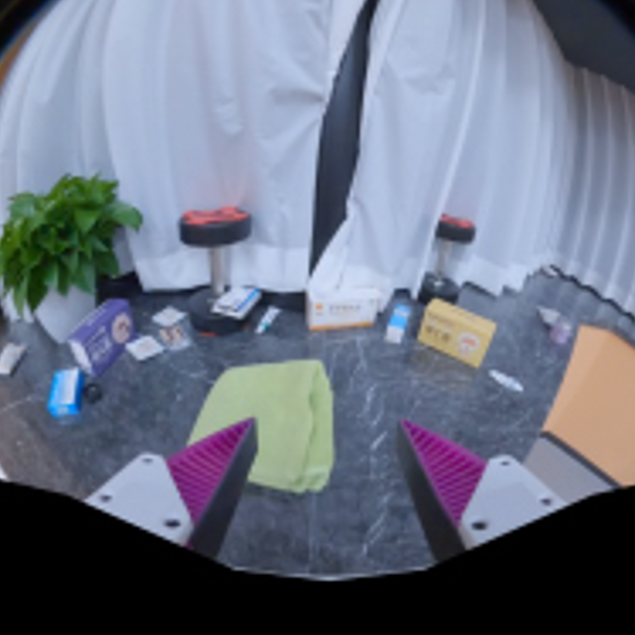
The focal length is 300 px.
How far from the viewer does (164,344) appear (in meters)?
0.61

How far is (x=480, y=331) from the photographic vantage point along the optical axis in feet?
1.92

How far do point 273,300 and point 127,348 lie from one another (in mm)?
389

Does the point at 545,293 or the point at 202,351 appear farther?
the point at 545,293

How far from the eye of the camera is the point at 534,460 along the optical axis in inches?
46.57

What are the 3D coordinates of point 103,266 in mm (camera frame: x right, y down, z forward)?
(-499, -114, 548)

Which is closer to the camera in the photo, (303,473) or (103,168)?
(303,473)

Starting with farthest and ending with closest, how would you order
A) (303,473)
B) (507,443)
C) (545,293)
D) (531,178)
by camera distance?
(545,293) → (531,178) → (507,443) → (303,473)

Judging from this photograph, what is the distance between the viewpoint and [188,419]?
1.489ft

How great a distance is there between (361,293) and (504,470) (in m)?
0.65

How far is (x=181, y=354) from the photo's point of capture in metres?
0.59

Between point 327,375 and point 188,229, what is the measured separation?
1.320 ft

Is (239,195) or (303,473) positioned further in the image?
(239,195)

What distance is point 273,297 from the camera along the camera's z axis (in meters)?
0.75

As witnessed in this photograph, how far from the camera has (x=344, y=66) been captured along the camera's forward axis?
46.3 cm

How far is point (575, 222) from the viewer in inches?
47.91

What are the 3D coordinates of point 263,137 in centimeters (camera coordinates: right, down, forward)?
(-10.7, -34.0, 48.3)

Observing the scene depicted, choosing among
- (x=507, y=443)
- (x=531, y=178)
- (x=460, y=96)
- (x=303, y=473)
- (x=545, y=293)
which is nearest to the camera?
(x=303, y=473)

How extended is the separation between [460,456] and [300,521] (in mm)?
316

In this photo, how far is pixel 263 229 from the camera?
0.65m

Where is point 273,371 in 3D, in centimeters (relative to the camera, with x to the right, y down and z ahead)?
(-7.1, 8.6, 46.6)

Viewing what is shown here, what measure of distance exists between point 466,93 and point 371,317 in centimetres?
64.7

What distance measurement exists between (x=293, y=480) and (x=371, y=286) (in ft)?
1.71
